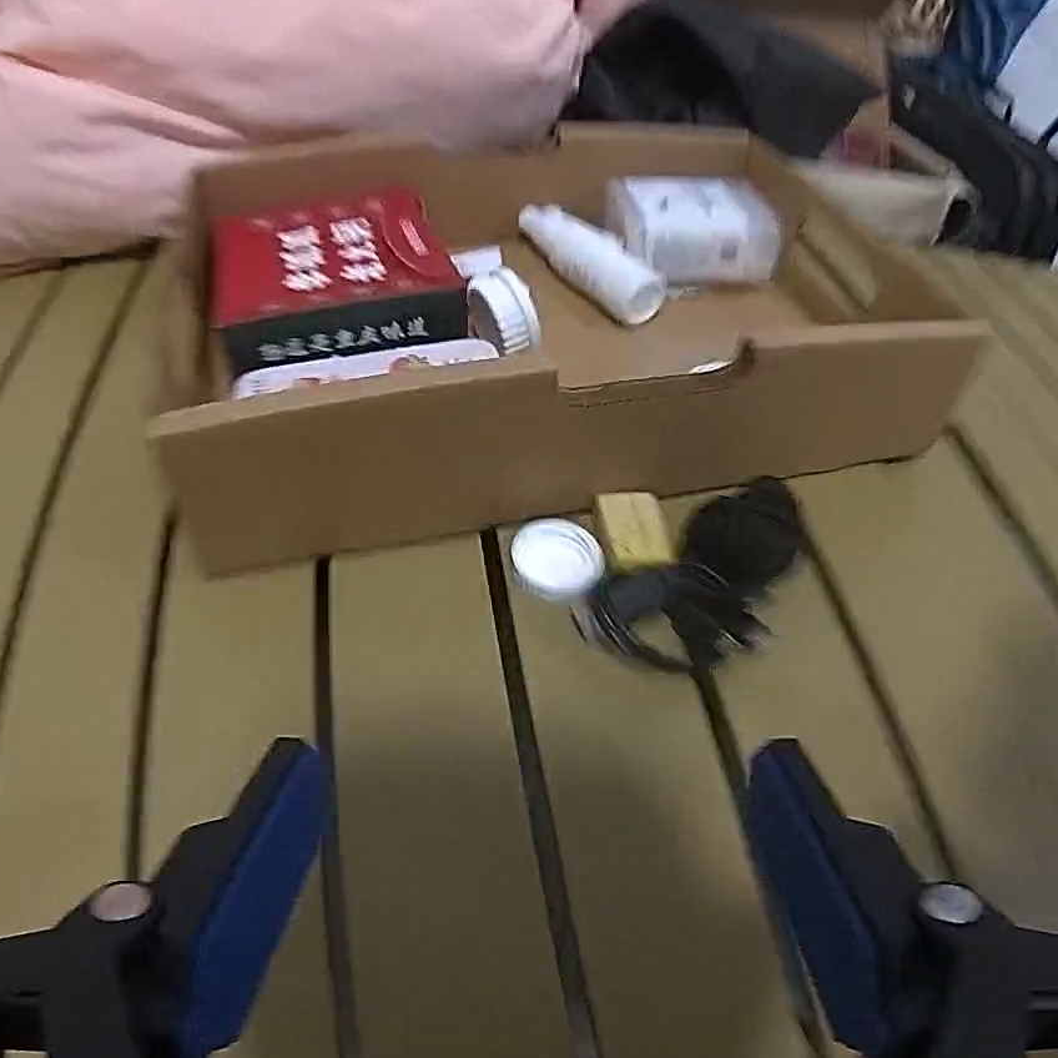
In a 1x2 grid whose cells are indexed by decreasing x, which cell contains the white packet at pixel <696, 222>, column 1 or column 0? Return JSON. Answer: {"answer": "column 0"}
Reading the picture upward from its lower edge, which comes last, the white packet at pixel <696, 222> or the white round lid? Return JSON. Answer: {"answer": "the white packet"}
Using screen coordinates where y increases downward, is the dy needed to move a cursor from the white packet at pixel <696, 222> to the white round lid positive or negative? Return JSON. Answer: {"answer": "positive"}
